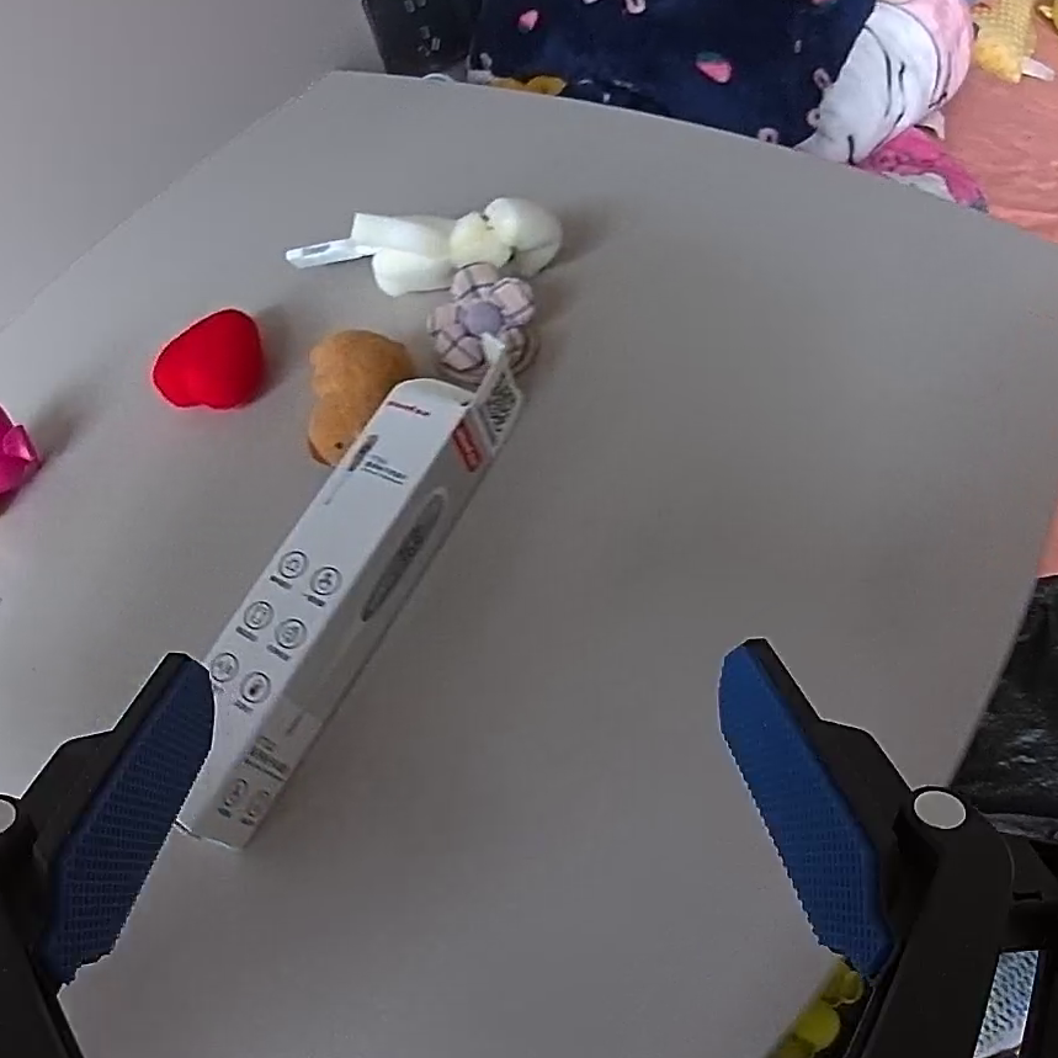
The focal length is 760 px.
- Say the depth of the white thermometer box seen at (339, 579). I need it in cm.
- 19.2 cm
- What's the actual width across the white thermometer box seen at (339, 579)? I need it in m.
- 0.037 m
